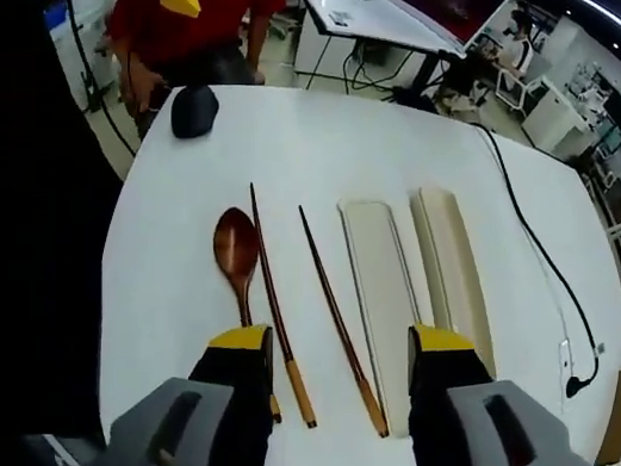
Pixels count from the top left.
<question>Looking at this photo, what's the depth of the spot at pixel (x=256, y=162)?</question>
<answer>26.8 centimeters</answer>
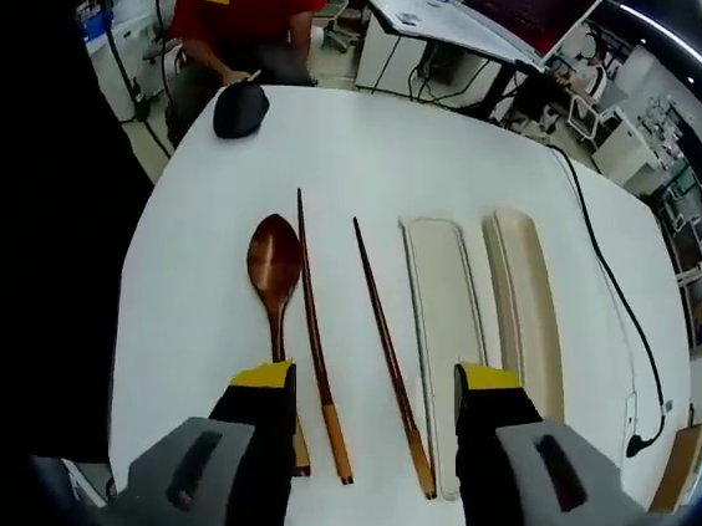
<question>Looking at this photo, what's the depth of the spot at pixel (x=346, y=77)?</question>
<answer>168.6 centimeters</answer>
